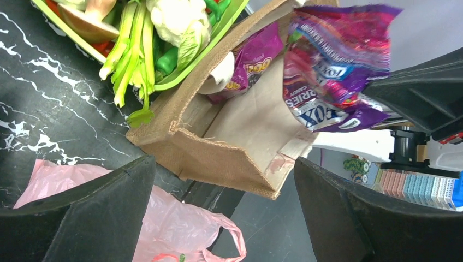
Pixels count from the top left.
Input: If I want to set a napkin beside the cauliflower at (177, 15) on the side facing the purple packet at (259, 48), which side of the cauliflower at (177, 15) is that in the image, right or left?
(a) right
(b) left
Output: a
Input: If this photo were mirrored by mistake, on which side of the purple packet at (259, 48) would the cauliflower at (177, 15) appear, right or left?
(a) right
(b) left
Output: a
